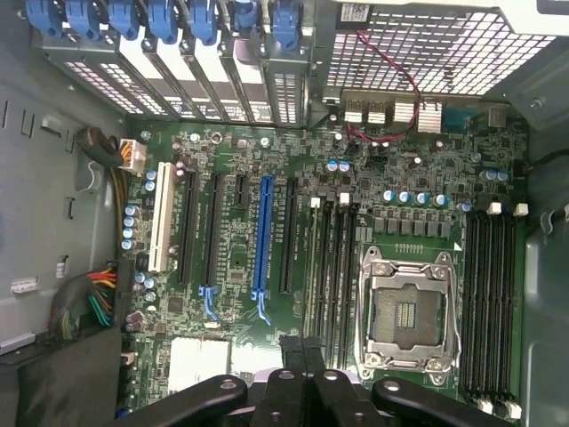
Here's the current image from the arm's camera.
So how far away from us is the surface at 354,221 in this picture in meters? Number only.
0.278
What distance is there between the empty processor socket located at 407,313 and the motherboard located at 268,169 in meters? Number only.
0.159
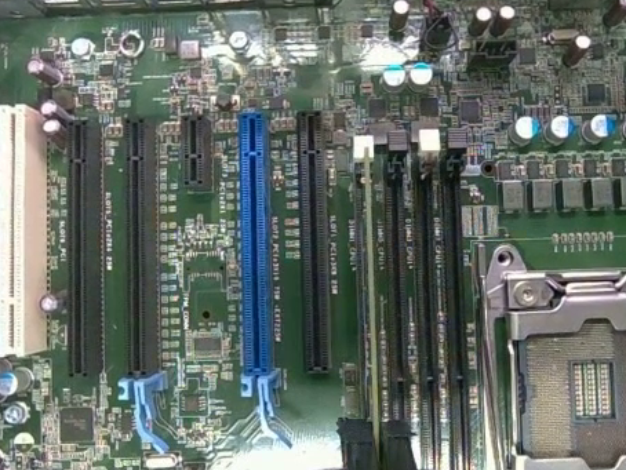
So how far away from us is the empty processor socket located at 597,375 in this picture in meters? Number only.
0.181
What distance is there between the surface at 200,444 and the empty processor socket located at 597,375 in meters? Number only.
0.141
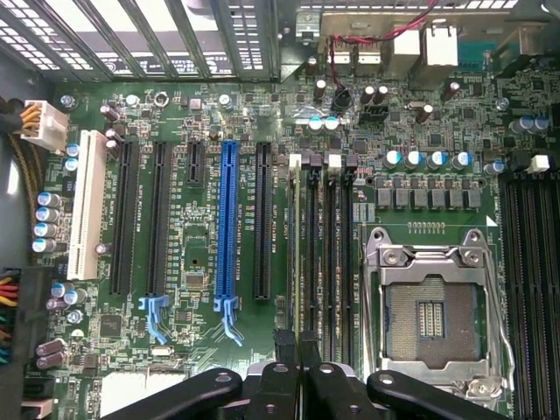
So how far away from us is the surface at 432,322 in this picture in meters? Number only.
0.192
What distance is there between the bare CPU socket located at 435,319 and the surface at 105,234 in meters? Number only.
0.197
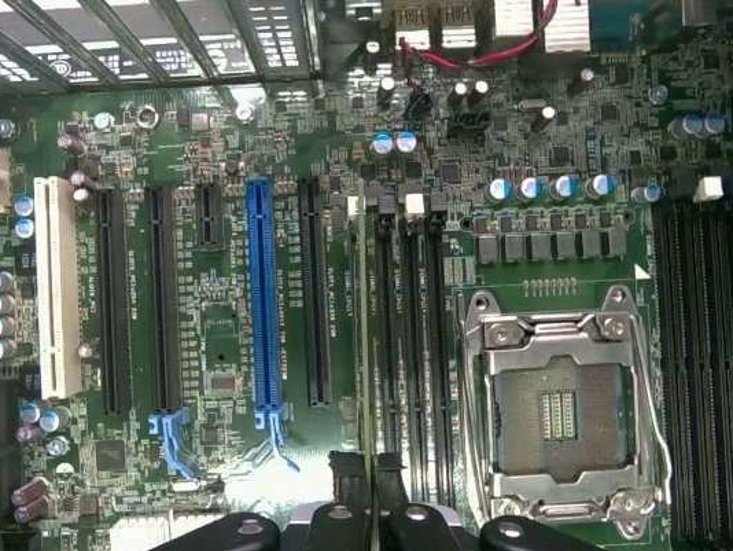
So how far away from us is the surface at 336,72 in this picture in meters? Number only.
0.222
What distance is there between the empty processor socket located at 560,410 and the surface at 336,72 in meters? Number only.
0.165
